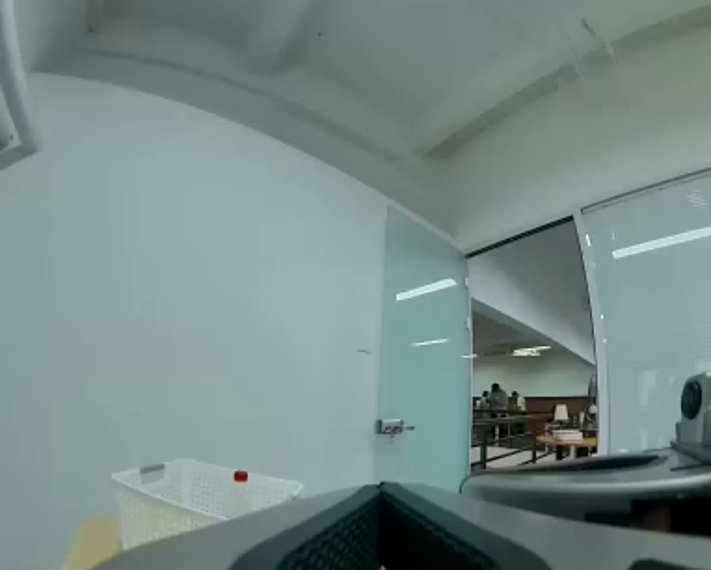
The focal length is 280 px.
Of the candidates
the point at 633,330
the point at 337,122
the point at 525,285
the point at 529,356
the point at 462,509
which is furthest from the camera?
the point at 529,356

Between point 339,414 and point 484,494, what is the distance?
1356mm

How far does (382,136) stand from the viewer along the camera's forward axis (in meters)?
2.272

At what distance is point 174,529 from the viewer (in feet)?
1.083

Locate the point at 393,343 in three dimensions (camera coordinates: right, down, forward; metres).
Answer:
(0.212, 0.324, 1.531)

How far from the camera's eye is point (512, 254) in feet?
9.902

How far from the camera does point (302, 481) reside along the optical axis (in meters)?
1.099

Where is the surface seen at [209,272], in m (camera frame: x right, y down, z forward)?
(-0.625, -0.068, 1.164)

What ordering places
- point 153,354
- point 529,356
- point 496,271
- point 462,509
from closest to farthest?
1. point 462,509
2. point 153,354
3. point 496,271
4. point 529,356

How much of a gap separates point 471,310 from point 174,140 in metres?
2.143

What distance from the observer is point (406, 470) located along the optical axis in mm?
1321

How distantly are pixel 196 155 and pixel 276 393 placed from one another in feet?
3.887

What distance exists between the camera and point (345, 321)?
1.483 metres

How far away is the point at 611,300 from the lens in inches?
48.67

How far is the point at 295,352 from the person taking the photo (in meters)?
1.281

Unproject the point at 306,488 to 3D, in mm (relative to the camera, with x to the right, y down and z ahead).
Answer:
(-252, 944, 1096)

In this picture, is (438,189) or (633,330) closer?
(633,330)

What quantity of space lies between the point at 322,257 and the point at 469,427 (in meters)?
1.511

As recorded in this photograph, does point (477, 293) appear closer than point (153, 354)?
No

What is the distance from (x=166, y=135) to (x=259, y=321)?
3.312ft

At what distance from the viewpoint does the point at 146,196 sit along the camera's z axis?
108.4 cm

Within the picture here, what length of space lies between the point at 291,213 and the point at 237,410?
990 millimetres
